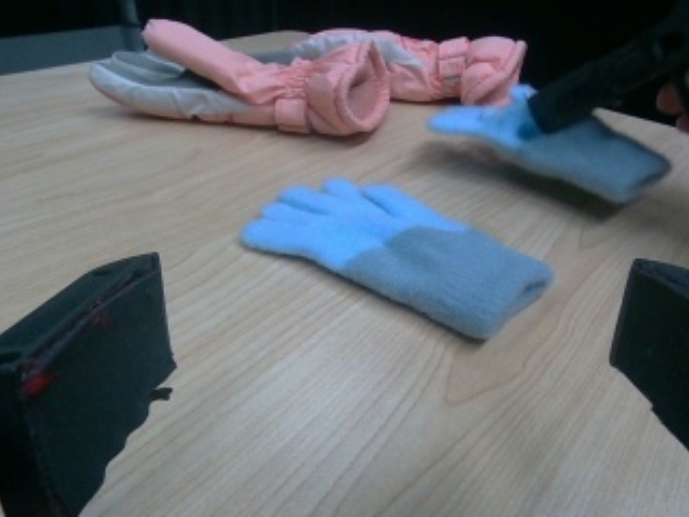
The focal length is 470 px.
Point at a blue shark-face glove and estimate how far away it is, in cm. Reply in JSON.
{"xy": [586, 156], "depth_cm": 24.9}
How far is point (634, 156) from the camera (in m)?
0.244
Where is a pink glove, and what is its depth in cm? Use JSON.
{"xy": [321, 93], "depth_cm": 29.3}
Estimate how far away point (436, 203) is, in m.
0.261
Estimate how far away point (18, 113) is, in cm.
34.1
